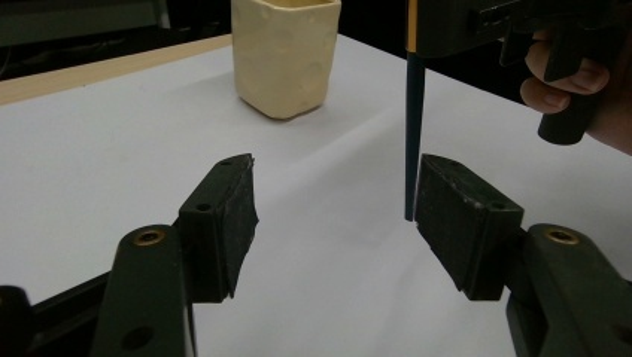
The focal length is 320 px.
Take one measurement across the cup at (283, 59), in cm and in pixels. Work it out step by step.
True span: about 9.4 cm
Endpoints: (234, 59), (331, 59)
Apparent span = 331 - 234 = 97 px
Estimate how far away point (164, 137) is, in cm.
29.5
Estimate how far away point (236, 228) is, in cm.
8.4
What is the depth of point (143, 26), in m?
1.51
